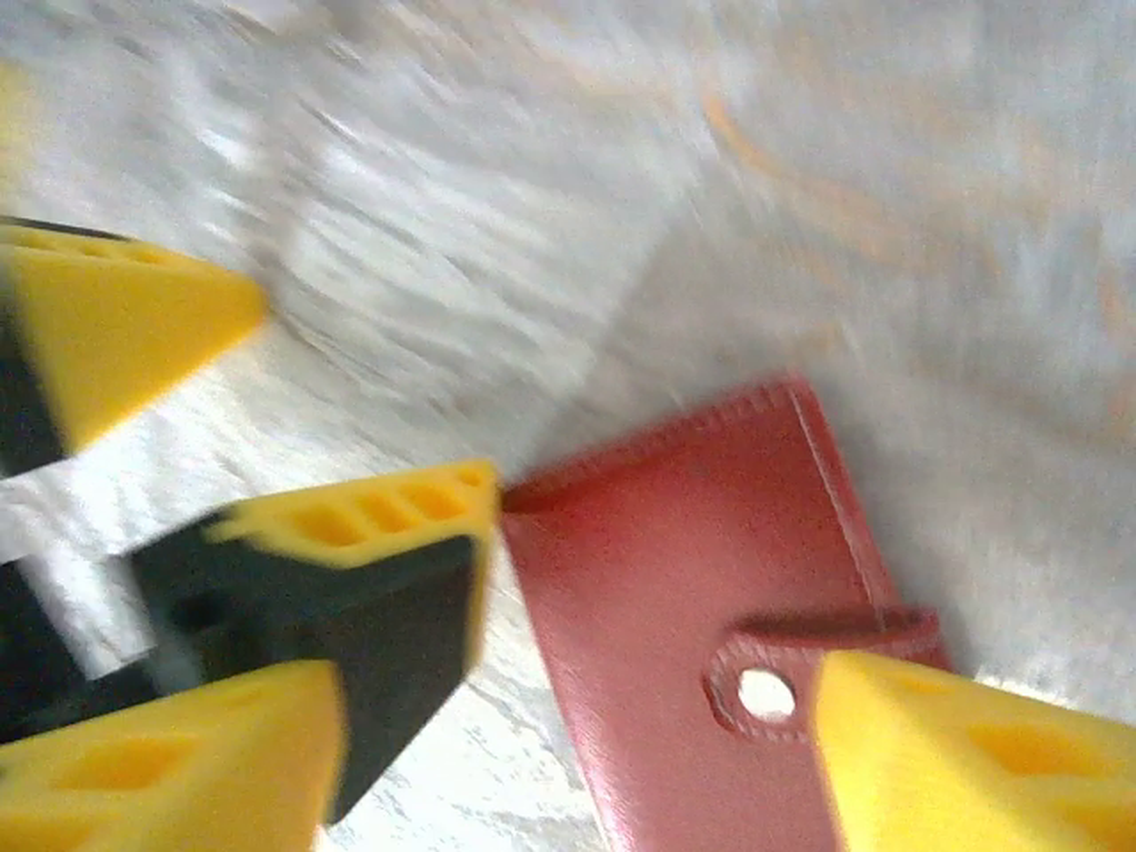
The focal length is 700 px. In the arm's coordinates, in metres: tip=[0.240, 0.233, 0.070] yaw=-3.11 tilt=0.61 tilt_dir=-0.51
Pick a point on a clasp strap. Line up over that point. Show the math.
Clasp strap: at (799, 648)
Where the gripper would land: (701, 579)
Error right in the picture ≈ 0.019 m
Error up in the picture ≈ -0.010 m
Picture right, in the arm's axes = (cos(yaw), sin(yaw)) = (cos(-3.11), sin(-3.11)) = (-1.000, -0.032)
Picture up, in the arm's axes = (-sin(yaw), cos(yaw)) = (0.032, -1.000)
Move = error right × picture right + error up × picture up = 0.019 × (-1.000, -0.032) + (-0.010) × (0.032, -1.000) = (-0.019, 0.009) m
New position = tip + move = (0.240, 0.233) + (-0.019, 0.009) = (0.221, 0.242) m
Length of the move = √((-0.019)² + 0.009²) = 0.021 m
Lined up before moving (within 0.02 m)? 0.021 ≥ 0.02, so no
